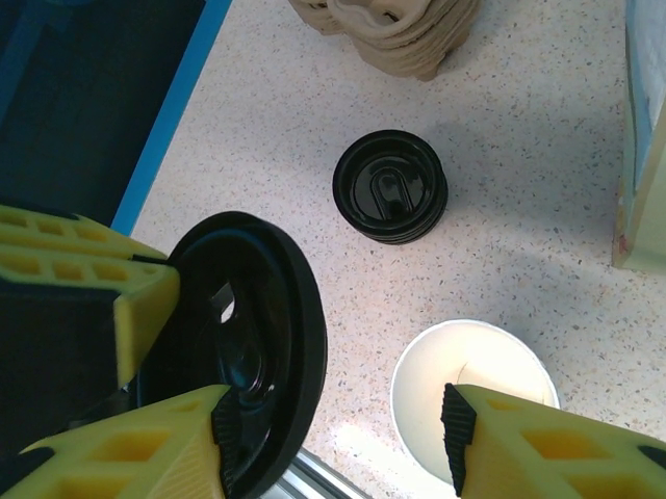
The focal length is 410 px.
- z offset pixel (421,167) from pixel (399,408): 0.103 m
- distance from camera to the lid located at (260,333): 0.127 m
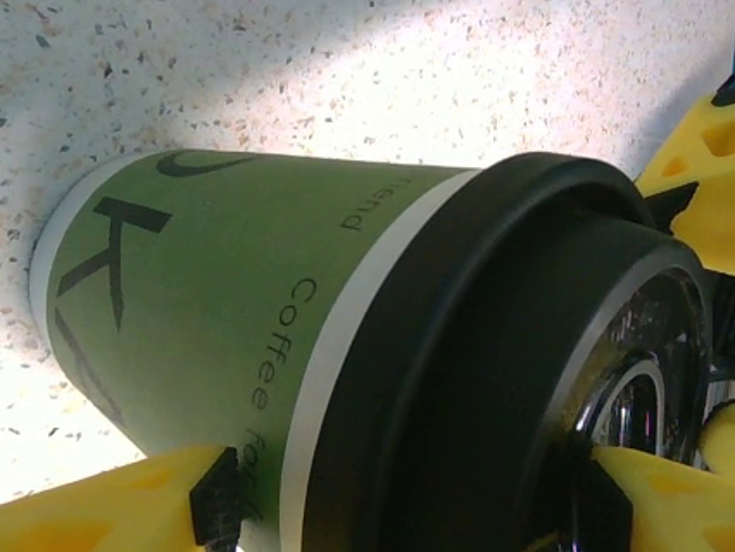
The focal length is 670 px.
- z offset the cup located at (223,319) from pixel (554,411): 0.027 m
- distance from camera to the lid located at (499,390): 0.077 m
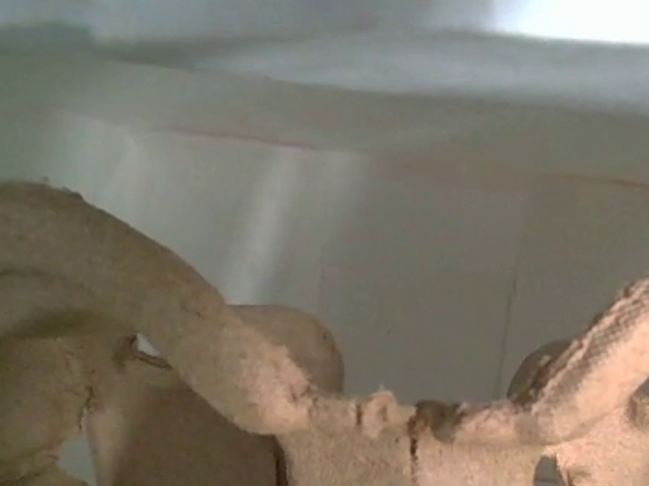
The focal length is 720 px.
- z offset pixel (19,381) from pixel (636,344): 0.053 m
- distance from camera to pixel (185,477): 0.108 m
